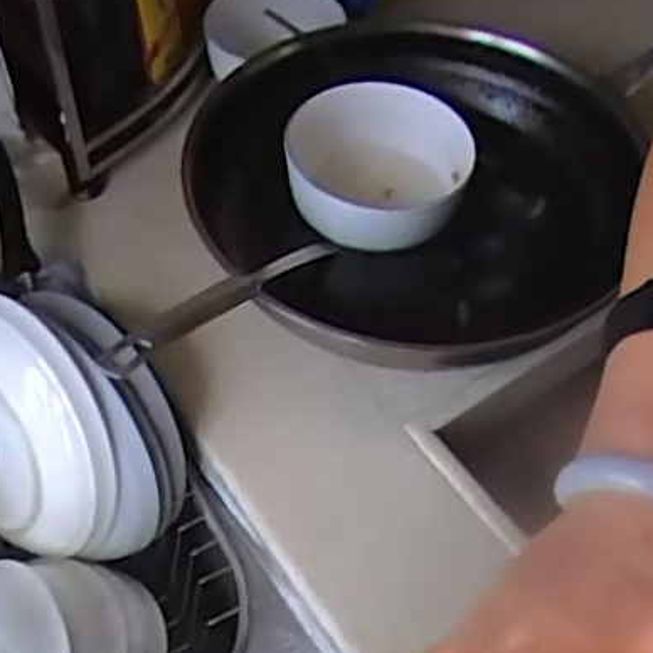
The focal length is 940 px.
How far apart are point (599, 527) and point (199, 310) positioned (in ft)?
0.798

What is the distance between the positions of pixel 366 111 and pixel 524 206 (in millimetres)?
139

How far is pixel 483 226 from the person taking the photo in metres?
0.698

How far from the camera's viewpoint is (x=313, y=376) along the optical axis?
0.632m

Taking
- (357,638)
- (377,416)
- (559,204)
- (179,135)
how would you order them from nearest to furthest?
(357,638)
(377,416)
(559,204)
(179,135)

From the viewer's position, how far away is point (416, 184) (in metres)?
0.705

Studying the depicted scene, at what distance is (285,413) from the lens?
621 mm

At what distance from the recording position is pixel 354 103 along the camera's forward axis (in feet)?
2.277

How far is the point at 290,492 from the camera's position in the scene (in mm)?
600

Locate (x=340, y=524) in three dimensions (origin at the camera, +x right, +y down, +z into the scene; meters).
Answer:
(0.009, 0.124, 0.593)

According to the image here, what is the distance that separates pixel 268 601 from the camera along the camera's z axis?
0.573 metres

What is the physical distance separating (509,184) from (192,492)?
0.332 metres

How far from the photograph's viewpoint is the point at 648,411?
400 millimetres

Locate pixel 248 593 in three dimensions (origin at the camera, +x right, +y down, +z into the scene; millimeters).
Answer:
(-47, 161, 573)

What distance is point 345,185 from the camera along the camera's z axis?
701 millimetres

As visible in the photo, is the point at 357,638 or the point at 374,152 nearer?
the point at 357,638

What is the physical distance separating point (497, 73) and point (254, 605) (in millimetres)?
440

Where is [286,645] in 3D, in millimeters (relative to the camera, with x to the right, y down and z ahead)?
(-23, 187, 559)

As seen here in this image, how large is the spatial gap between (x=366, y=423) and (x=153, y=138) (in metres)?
0.304

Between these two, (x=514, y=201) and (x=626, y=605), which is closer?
(x=626, y=605)

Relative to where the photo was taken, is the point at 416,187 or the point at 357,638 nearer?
the point at 357,638

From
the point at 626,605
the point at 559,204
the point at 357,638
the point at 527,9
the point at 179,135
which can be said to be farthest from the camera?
the point at 527,9

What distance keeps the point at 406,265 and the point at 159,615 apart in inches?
11.66
